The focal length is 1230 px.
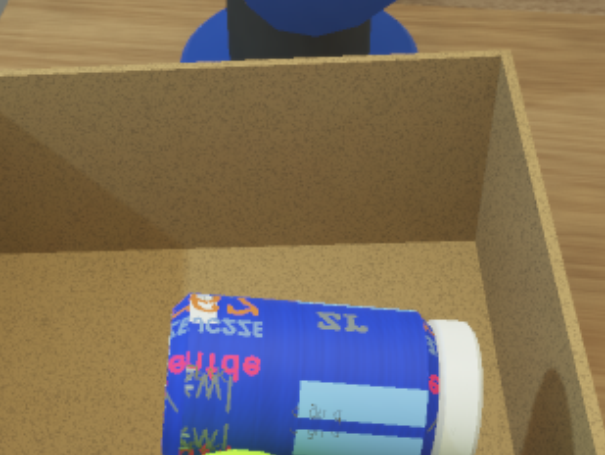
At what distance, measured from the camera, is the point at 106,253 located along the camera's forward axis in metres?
0.646

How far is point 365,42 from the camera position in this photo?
2.278 ft

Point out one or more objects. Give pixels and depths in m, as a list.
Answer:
- jar (324, 389): 0.420 m

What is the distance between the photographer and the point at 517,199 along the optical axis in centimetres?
53.9

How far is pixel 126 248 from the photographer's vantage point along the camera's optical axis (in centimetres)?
64.7

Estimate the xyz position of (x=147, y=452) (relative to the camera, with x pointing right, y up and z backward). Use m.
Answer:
(-0.070, -0.102, -0.555)

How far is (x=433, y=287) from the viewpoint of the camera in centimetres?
62.9

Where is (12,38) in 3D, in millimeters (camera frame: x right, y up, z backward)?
(-188, 123, -791)

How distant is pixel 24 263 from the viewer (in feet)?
2.104

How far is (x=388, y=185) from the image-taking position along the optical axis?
62.3cm

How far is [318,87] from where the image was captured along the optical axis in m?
0.578
